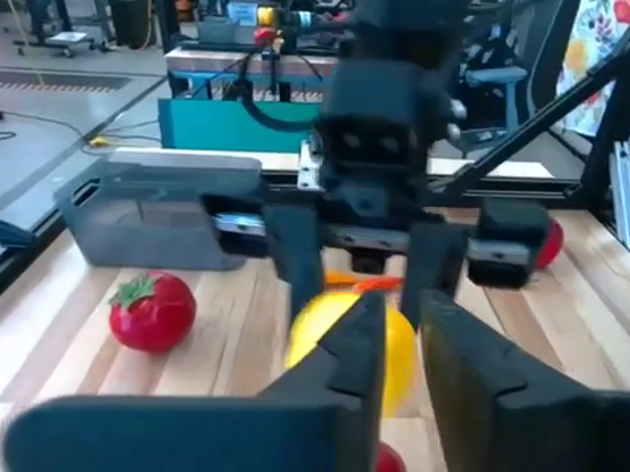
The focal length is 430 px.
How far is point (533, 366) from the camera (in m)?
0.066
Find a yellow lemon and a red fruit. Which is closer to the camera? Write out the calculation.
Yellow lemon: at (328, 306), depth ≈ 16.3 cm
Red fruit: at (154, 304), depth ≈ 34.9 cm
Compare the depths: 16.3 < 34.9
Answer: yellow lemon
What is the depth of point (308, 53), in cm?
157.7
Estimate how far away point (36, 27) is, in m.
4.601
